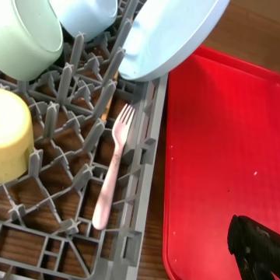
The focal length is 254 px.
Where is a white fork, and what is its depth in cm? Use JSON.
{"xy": [113, 168], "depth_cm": 31.0}
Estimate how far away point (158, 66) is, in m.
0.271
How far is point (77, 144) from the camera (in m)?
0.343
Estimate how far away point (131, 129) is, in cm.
32.9
